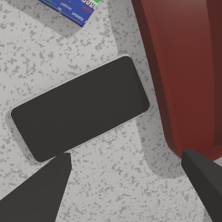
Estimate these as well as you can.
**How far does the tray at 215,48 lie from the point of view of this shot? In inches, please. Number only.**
10

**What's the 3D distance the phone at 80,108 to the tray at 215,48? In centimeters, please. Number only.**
20

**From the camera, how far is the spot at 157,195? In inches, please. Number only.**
11

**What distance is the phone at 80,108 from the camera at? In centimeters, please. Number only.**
23

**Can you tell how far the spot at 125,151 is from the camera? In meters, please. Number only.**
0.26

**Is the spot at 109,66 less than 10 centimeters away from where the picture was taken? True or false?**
false

